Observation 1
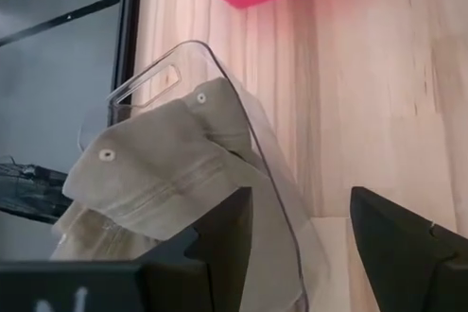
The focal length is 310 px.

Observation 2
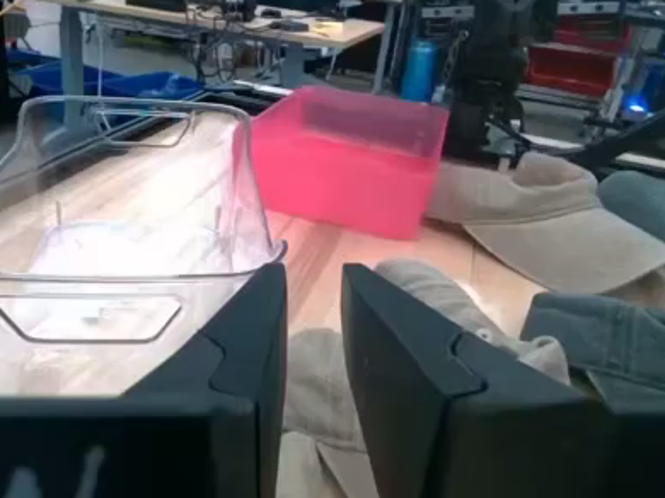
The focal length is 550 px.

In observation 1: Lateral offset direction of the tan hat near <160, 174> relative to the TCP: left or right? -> left
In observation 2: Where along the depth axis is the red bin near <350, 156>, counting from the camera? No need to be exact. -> approx. 19 inches
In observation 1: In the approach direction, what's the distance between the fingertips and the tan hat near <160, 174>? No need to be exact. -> approx. 3 inches
